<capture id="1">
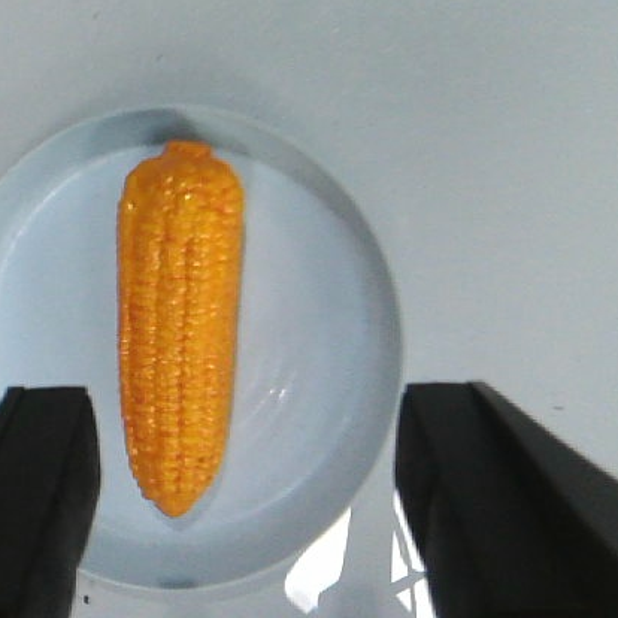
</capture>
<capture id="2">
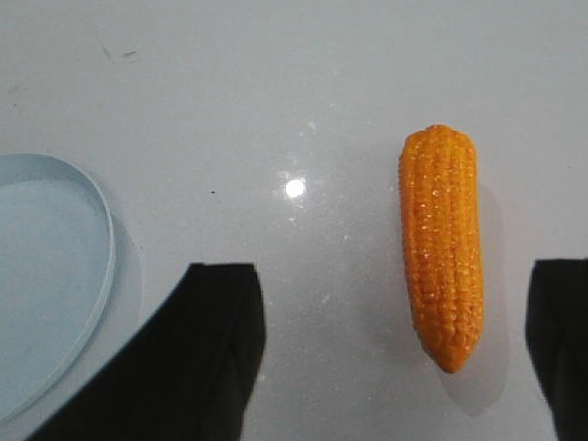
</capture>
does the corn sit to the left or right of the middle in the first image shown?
left
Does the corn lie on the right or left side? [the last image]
right
